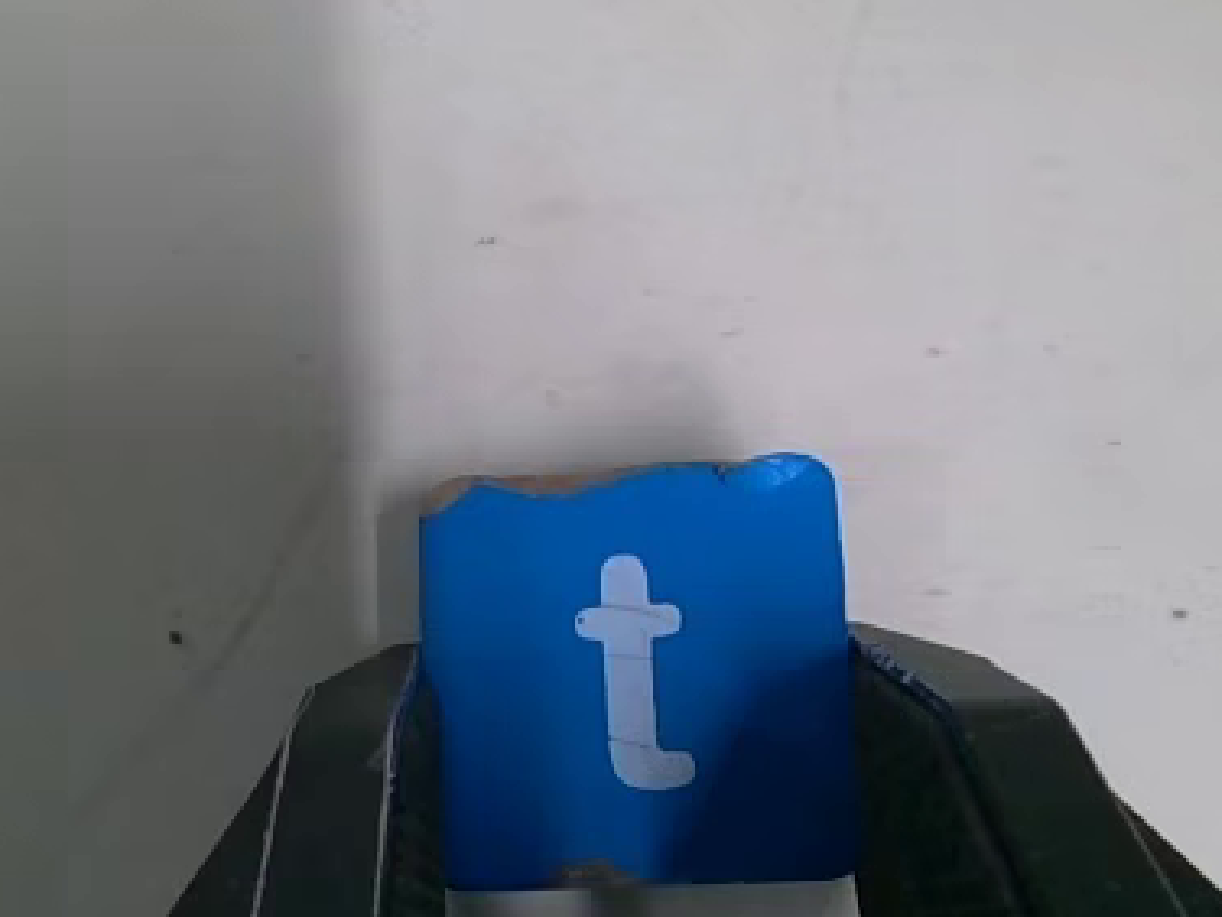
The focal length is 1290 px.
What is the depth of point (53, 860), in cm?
10.8
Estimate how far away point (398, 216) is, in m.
0.12
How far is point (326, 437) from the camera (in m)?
0.12
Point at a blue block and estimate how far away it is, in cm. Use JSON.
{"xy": [632, 635], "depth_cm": 9.7}
